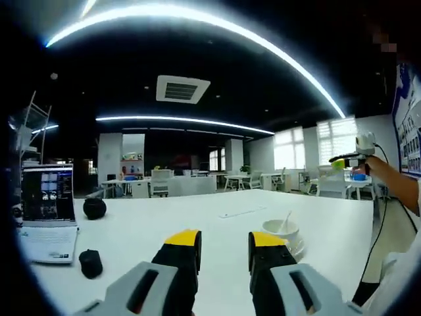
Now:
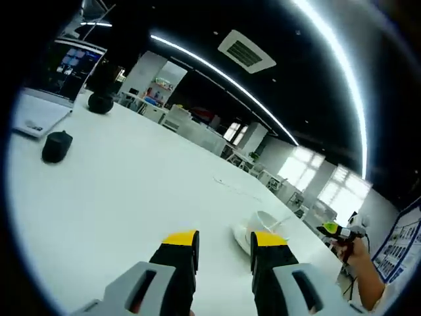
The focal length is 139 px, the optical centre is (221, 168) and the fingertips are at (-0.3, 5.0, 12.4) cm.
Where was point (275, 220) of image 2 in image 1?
[281, 221]
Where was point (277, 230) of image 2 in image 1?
[286, 225]
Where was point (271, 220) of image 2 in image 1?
[277, 224]
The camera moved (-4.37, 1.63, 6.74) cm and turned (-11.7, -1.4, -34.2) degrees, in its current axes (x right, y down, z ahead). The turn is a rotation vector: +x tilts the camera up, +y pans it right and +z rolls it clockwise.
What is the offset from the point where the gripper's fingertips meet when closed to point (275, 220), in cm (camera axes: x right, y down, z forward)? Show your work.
Same point in image 1: (281, 221)
Lens distortion: too large to triangulate
Estimated depth ≈ 30.3 cm
Right of the camera ≈ 13.0 cm
Down from the camera ≈ 12.5 cm
From the fingertips = (right, down, depth) − fingertips = (13.0, 12.5, 30.3) − (-0.3, 5.0, 12.4) = (13.3, 7.5, 17.9) cm
Is that point where the fingertips would close? no
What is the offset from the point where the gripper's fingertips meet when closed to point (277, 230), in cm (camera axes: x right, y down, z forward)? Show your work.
Same point in image 1: (286, 225)
Lens distortion: too large to triangulate
Estimated depth ≈ 29.2 cm
Right of the camera ≈ 13.3 cm
Down from the camera ≈ 14.6 cm
From the fingertips = (right, down, depth) − fingertips = (13.3, 14.6, 29.2) − (-0.3, 5.0, 12.4) = (13.6, 9.6, 16.8) cm
Is that point where the fingertips would close? no
